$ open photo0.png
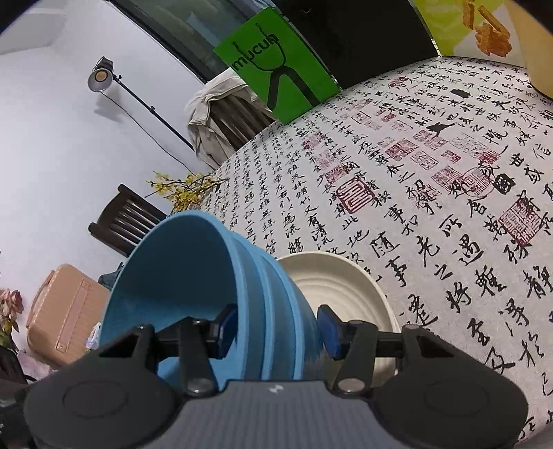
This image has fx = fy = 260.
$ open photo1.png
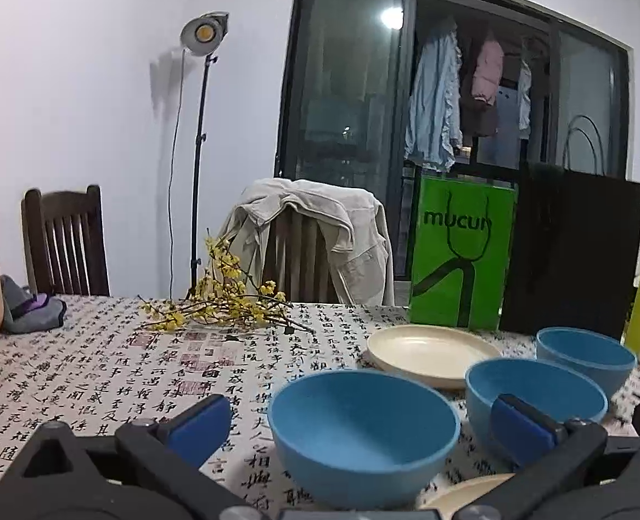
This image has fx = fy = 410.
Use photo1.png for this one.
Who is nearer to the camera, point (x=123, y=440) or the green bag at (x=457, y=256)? point (x=123, y=440)
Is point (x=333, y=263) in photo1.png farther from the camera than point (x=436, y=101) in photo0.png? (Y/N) Y
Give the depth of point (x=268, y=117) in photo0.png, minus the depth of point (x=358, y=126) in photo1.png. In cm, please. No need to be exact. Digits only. -100
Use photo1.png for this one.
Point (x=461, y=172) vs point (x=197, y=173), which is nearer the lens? point (x=197, y=173)
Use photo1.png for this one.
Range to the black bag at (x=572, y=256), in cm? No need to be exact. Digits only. 68
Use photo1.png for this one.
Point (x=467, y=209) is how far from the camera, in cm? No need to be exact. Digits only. 73
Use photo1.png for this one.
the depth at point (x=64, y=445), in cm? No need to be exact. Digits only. 7
